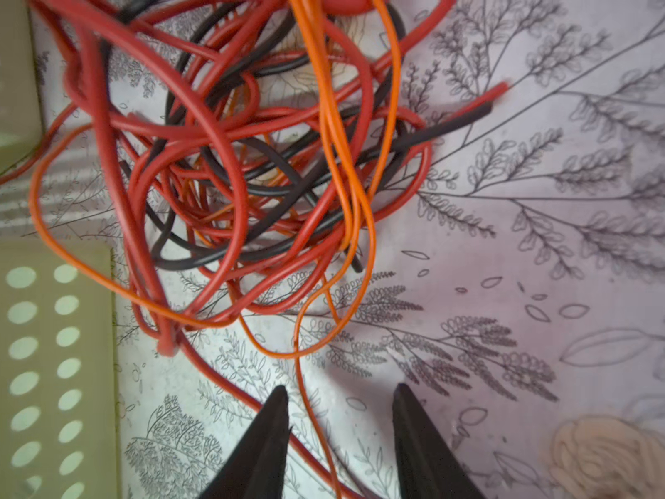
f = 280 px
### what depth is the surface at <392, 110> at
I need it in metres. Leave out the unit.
0.079

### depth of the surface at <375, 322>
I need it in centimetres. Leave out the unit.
10.0

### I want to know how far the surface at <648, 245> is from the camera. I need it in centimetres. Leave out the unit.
6.9

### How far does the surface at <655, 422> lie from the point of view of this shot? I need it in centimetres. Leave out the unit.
7.0

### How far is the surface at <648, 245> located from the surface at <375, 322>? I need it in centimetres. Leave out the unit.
7.7

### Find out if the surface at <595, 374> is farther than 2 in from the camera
yes

